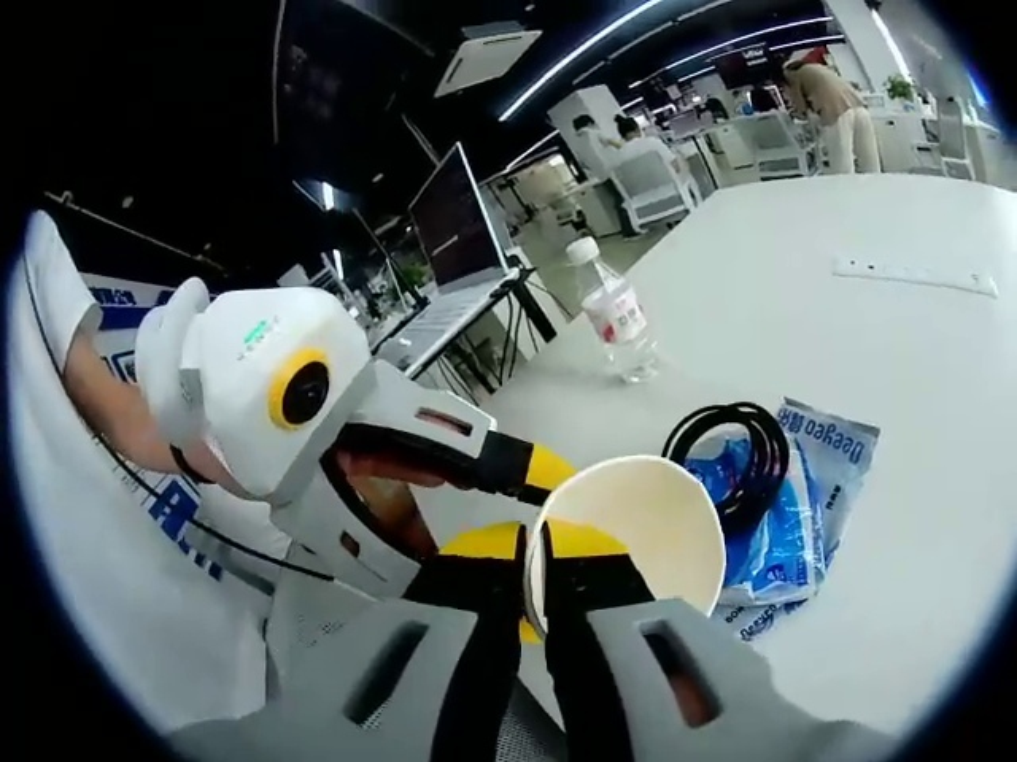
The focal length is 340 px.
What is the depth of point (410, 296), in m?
1.52
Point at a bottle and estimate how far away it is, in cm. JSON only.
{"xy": [606, 294], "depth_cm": 33.3}
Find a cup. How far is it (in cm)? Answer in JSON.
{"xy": [644, 500], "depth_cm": 11.0}
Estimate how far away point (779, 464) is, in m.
0.17
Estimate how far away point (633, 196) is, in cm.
212.5
